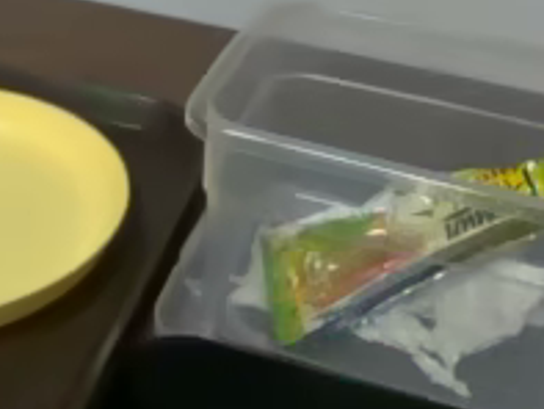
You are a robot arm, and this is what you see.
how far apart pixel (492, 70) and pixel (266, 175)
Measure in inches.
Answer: around 5.1 inches
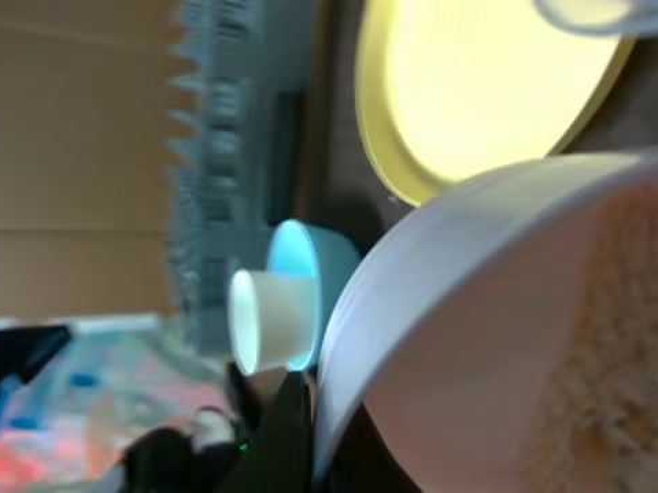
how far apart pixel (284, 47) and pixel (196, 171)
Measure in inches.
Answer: around 5.9 inches
